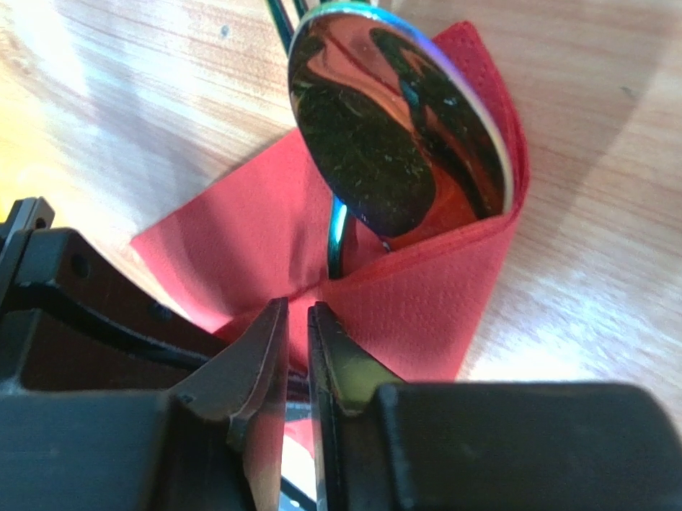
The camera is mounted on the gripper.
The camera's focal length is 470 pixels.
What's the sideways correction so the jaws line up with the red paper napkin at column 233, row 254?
left by 24 millimeters

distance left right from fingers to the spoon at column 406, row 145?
right by 22 millimeters

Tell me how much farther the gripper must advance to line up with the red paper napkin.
about 28 millimeters

